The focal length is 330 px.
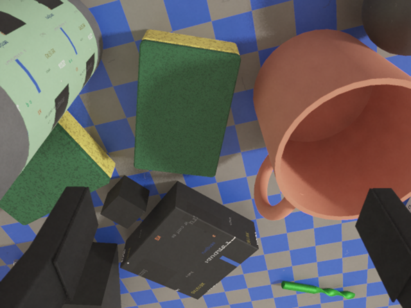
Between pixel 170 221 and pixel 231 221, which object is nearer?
pixel 170 221

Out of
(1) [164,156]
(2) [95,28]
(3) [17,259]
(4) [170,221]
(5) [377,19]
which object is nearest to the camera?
(5) [377,19]

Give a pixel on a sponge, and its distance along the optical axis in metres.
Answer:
[183,102], 0.223 metres

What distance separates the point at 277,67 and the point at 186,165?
9.6 cm

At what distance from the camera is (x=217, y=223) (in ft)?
0.955

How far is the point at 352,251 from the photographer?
1.175 feet

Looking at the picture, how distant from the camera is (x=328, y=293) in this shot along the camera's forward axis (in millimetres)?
387

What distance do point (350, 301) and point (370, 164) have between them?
0.858ft

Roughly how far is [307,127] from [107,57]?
0.161 m

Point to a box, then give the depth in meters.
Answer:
(189, 242), 0.295 meters

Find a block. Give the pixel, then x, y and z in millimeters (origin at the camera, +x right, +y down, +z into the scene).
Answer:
(126,202), at (-66, 40, 277)

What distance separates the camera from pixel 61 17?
182mm

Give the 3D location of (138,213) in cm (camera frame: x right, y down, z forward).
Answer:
(-5.7, 5.1, 28.5)

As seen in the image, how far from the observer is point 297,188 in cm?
21.4

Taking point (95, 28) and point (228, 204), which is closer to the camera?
point (95, 28)

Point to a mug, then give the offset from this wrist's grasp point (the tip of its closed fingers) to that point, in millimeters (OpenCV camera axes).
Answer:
[336, 131], offset (96, -40, 132)

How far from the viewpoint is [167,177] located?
0.298m

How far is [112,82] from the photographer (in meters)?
0.247

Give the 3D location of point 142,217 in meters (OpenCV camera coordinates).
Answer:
(-0.061, 0.062, 0.325)

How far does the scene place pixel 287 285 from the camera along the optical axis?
0.378 metres

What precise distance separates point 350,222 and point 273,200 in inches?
3.39
